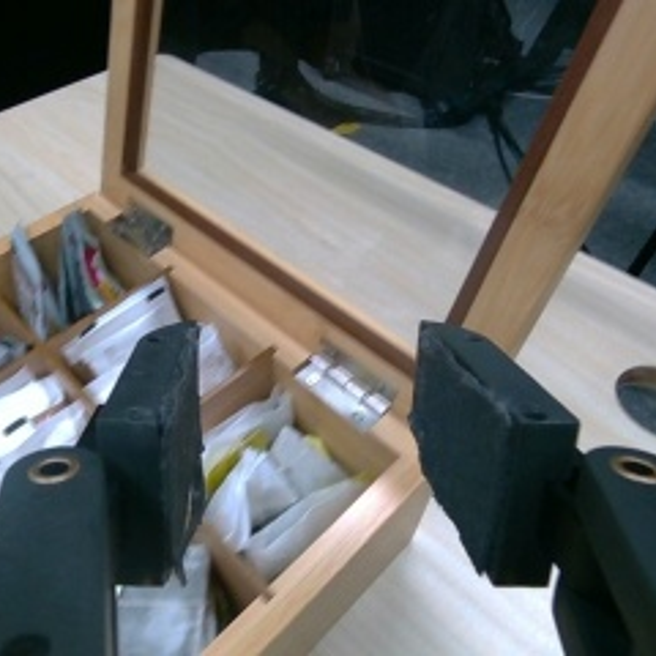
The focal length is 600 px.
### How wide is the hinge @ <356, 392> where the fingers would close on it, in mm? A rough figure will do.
20 millimeters.

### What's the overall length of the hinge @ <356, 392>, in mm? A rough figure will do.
38 millimeters.

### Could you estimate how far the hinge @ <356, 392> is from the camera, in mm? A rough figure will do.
234 millimeters.

